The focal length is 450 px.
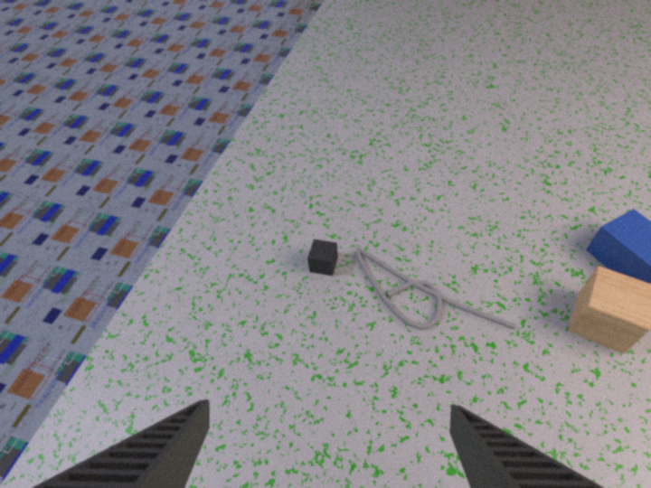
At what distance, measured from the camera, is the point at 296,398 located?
37.8cm

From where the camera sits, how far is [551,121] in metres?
0.579

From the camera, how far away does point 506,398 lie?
1.210 feet

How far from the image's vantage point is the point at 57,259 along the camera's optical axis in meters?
1.562

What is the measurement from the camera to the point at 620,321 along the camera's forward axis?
35.9 centimetres

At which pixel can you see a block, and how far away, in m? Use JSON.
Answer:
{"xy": [612, 310], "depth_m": 0.362}

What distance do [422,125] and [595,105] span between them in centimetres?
22.9

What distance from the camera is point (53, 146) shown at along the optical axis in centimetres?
195.1

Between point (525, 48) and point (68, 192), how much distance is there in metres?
1.702

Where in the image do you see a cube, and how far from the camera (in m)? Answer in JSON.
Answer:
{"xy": [323, 257], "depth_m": 0.437}

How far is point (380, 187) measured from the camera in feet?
1.721

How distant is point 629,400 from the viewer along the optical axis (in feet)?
1.187

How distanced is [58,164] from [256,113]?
1.613 metres

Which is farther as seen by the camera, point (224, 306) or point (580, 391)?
point (224, 306)

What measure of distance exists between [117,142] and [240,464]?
6.220 feet

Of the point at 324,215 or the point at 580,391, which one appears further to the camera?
the point at 324,215

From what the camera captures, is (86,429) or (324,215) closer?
(86,429)

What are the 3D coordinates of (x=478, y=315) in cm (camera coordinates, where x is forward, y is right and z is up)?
(41.3, 14.0, -6.6)

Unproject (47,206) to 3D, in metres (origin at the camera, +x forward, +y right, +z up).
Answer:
(1.727, -1.061, 0.143)
